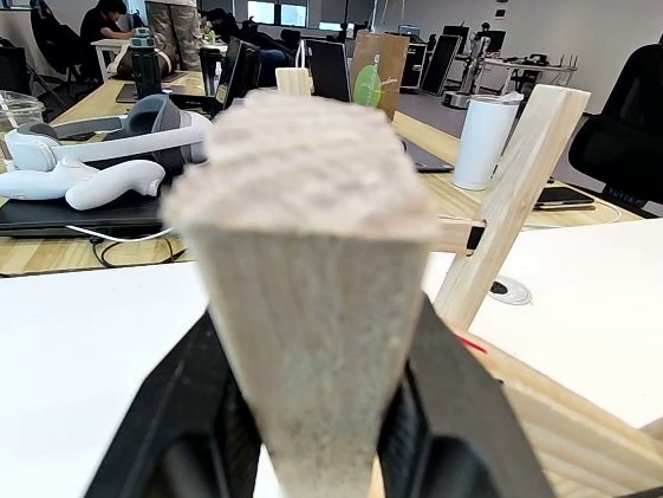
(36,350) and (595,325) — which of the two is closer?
(36,350)

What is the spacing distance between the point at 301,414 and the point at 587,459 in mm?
106

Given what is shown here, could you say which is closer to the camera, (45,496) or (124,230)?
(45,496)

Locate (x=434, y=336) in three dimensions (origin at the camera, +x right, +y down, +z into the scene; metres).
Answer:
(0.019, 0.016, 0.065)

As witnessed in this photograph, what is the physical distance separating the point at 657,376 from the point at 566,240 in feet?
0.899

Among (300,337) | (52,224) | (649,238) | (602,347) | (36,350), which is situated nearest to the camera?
(300,337)

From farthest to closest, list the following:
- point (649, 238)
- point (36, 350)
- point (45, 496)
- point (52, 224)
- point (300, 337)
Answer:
point (649, 238), point (52, 224), point (36, 350), point (45, 496), point (300, 337)

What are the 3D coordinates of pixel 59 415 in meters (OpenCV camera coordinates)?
(-0.197, 0.121, 0.249)

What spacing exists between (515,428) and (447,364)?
13 mm

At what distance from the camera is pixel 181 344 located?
6.3cm

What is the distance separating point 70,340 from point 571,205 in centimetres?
80.7

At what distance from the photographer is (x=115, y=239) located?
44.8cm

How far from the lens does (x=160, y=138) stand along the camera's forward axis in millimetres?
555

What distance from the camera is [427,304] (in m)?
0.072

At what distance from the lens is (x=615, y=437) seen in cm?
10.9

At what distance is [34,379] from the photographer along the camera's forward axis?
27.4 cm

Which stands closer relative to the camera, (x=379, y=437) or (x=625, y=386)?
(x=379, y=437)

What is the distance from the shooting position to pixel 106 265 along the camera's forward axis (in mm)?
419

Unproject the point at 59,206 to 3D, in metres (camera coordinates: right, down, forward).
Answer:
(-0.370, -0.057, 0.483)

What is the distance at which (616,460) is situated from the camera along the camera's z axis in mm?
111

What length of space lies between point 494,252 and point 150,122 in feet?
2.063

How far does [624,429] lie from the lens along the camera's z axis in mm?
113

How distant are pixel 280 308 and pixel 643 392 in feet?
1.336
